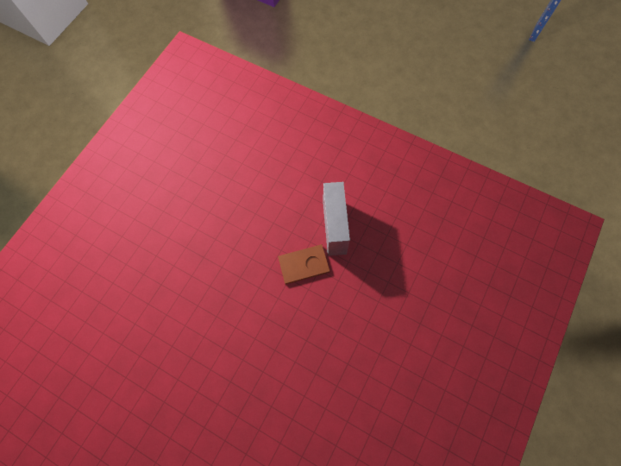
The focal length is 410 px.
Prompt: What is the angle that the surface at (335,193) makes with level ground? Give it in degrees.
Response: About 0°.

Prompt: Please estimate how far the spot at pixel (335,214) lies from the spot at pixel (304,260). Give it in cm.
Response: About 14.2 centimeters.

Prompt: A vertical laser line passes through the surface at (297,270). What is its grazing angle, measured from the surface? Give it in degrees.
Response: About 90°.

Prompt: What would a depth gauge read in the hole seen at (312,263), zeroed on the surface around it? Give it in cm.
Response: About 0.4 centimeters.

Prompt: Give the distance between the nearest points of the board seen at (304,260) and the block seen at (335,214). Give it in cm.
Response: About 0.7 centimeters.

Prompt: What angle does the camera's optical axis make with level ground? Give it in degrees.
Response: About 71°.

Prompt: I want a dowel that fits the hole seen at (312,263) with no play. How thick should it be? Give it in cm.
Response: About 3.4 centimeters.

